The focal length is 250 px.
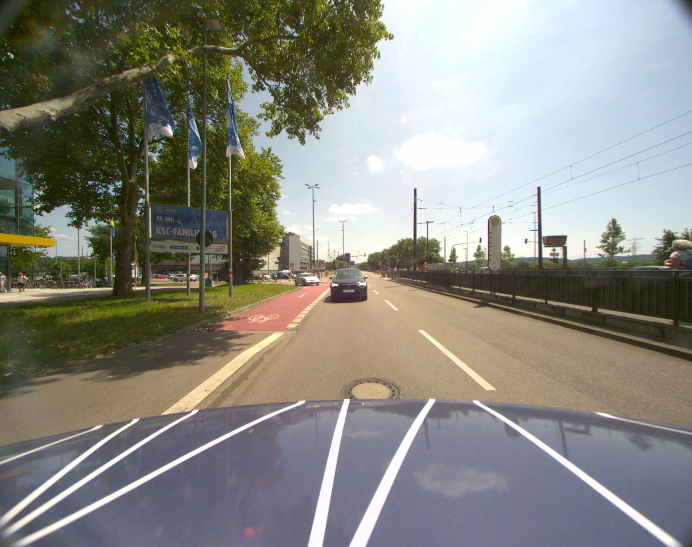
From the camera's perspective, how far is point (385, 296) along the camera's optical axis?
1510cm

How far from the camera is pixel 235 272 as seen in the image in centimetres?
2891

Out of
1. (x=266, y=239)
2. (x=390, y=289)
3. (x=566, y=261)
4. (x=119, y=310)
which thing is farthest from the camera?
(x=266, y=239)

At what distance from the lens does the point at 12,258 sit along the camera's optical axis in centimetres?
2398

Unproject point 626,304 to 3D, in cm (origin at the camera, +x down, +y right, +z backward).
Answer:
(63, 565, -506)

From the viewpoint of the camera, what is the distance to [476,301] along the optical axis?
10798mm

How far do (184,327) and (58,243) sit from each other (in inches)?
1200

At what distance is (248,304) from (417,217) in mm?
17710

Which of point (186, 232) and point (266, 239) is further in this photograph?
point (266, 239)

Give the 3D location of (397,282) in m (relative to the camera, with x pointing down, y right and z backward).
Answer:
(0.95, 5.49, -27.22)

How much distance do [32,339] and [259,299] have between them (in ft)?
26.6

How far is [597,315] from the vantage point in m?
5.64

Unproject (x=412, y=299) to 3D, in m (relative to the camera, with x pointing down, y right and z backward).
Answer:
(1.37, 3.52, -13.50)

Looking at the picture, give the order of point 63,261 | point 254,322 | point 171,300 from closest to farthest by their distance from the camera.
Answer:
point 254,322 < point 171,300 < point 63,261

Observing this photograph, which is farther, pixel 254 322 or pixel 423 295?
pixel 423 295

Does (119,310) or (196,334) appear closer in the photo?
(196,334)

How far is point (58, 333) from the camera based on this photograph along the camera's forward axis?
601 centimetres

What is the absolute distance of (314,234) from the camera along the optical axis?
3745 cm

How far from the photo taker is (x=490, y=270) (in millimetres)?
10172

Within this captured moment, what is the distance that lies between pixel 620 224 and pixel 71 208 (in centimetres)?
5952

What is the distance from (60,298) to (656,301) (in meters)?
32.2

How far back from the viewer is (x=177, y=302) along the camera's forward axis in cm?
1195

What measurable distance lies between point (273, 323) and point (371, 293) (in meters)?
9.76
